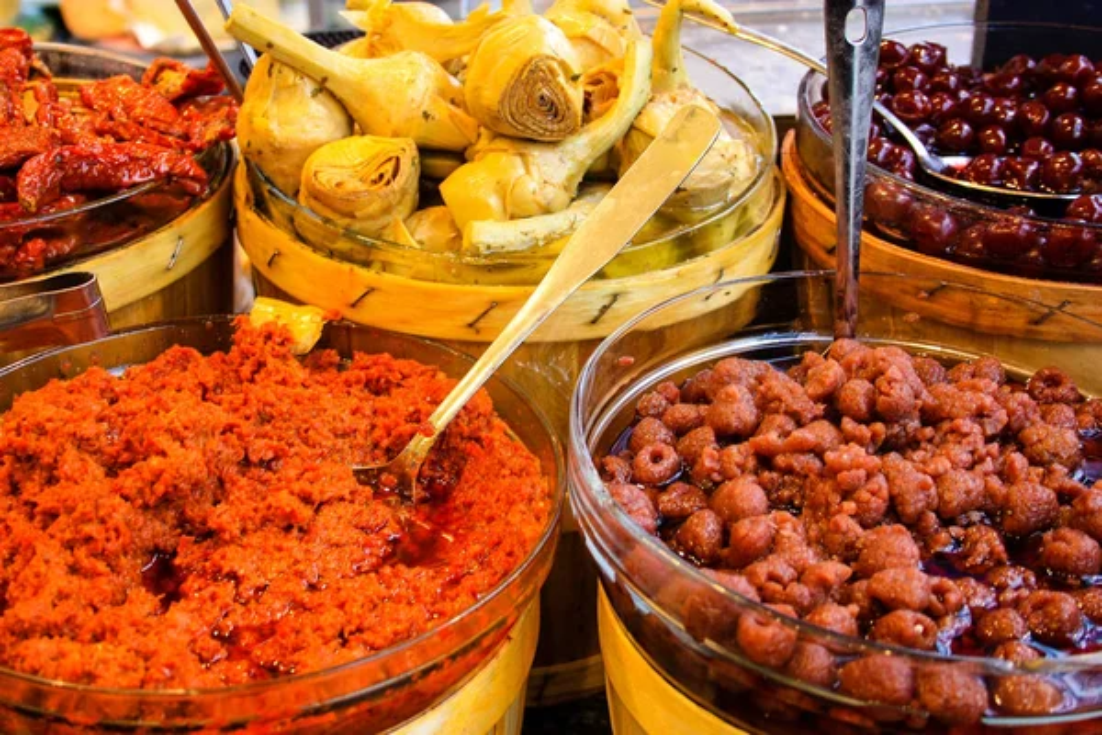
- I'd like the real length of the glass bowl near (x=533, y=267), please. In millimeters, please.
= 223
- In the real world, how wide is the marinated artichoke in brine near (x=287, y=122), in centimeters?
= 5.7
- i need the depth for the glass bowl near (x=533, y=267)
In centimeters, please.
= 72.1
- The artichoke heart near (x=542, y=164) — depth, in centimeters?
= 73.7
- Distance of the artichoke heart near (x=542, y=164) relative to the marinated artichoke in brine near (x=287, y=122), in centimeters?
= 11.2
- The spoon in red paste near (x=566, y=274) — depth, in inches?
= 26.7
